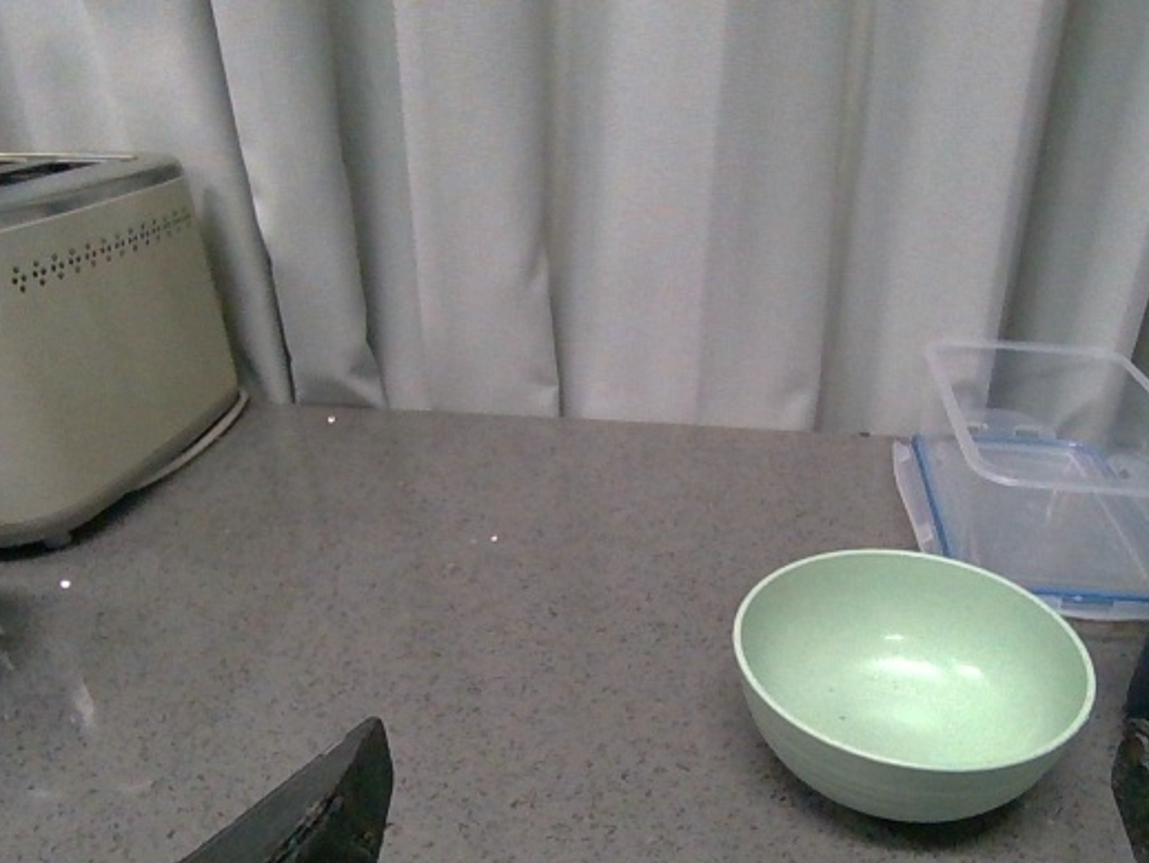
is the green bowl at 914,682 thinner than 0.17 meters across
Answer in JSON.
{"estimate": true}
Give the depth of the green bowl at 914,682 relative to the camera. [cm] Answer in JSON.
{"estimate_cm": 39.7}
